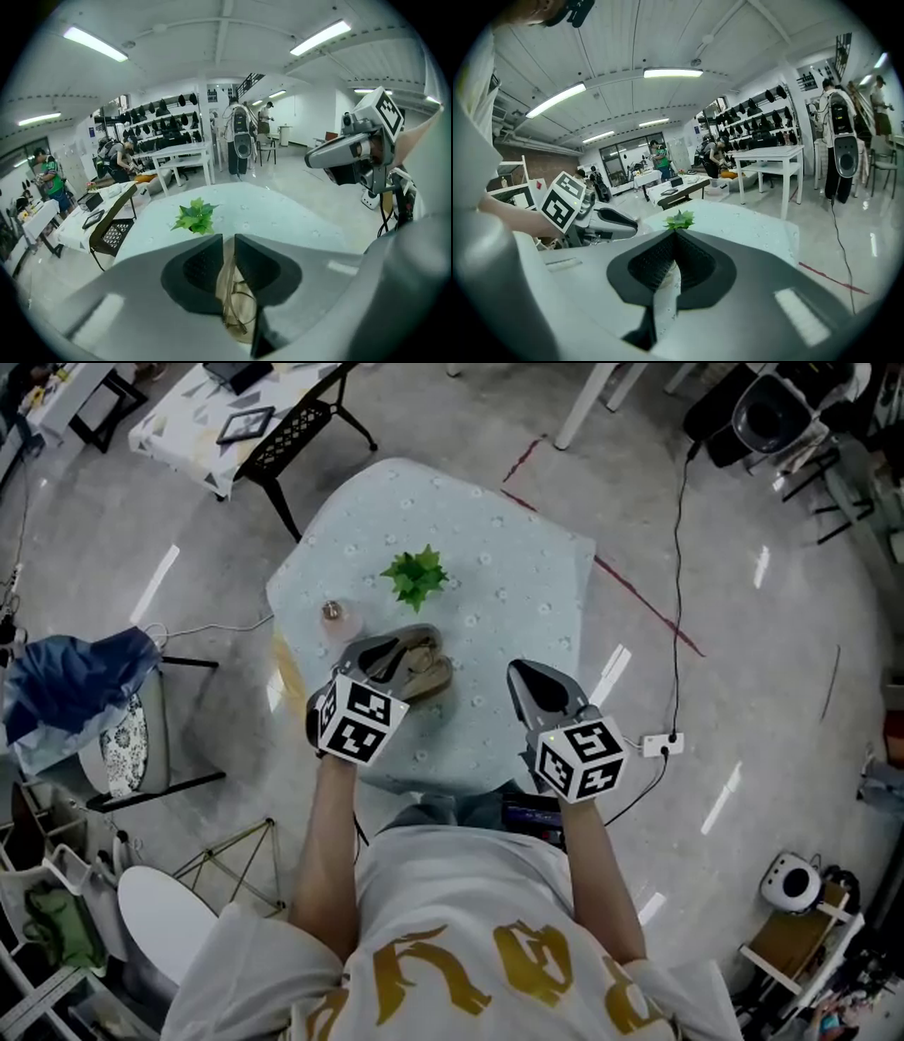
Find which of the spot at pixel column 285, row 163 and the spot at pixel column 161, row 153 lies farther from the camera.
the spot at pixel column 285, row 163
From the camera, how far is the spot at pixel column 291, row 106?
~3.30 m
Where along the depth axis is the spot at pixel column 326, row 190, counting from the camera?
~1.46 m
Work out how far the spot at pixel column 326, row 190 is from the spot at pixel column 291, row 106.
~3.70 m
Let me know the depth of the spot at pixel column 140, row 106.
~1.68 m
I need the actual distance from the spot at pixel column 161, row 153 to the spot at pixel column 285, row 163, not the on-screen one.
~2.81 m
